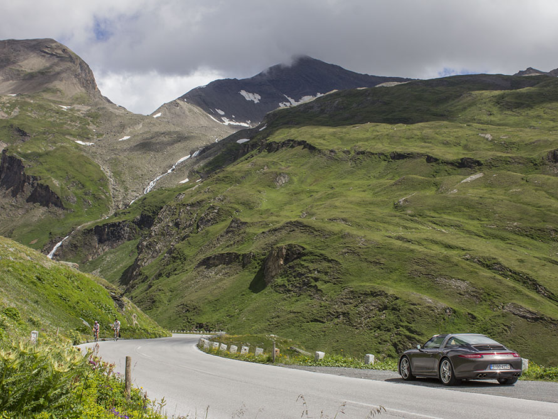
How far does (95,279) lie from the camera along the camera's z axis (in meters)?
58.6

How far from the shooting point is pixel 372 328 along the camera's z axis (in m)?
62.3

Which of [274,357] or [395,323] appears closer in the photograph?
[274,357]

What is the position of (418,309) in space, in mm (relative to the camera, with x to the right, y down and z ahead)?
(19088, 13614, 63234)

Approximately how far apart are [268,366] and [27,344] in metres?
18.4

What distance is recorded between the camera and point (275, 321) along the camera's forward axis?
7200 cm

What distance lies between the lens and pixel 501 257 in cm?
7891

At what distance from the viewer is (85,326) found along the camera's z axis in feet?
133

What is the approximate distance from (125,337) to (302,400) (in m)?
40.7

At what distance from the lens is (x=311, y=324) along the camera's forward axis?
67.9 meters

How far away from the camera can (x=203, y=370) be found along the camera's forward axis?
69.5ft

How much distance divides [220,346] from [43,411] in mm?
28742

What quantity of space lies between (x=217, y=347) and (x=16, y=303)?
47.4ft

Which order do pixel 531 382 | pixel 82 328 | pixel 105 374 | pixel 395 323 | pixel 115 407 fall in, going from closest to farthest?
pixel 115 407
pixel 105 374
pixel 531 382
pixel 82 328
pixel 395 323

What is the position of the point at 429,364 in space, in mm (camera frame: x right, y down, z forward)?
(5424, 5583, 16763)

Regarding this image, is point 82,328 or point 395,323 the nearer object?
point 82,328

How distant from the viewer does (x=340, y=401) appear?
12.5 m

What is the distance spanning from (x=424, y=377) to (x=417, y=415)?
28.7 ft

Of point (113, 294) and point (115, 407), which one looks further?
point (113, 294)

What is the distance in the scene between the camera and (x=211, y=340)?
39770 millimetres

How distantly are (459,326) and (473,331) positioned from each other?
1.82 metres

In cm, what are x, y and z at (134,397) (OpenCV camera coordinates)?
(-327, 424, 1053)

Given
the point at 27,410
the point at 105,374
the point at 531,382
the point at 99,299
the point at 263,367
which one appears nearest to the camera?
the point at 27,410
